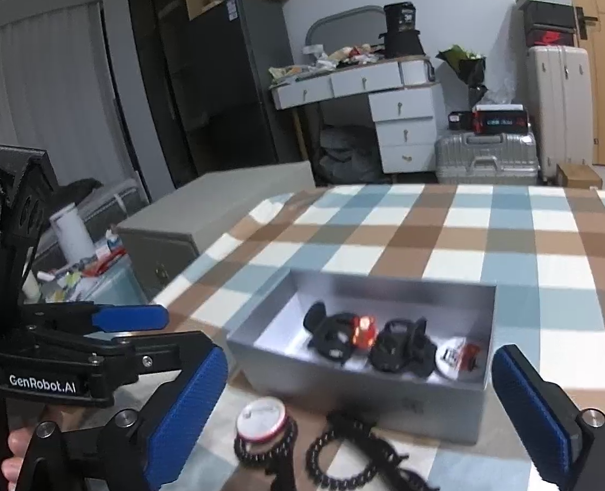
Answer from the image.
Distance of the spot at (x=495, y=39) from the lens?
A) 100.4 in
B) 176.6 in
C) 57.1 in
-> C)
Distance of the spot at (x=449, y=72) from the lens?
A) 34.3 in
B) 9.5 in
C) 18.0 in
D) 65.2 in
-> D)
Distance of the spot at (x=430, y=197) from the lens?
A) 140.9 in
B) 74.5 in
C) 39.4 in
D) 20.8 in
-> D)
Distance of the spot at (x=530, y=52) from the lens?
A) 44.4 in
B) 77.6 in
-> A)
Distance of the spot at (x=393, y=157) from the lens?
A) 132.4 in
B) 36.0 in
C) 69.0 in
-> C)
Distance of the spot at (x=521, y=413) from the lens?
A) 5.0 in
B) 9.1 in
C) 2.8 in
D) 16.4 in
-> C)
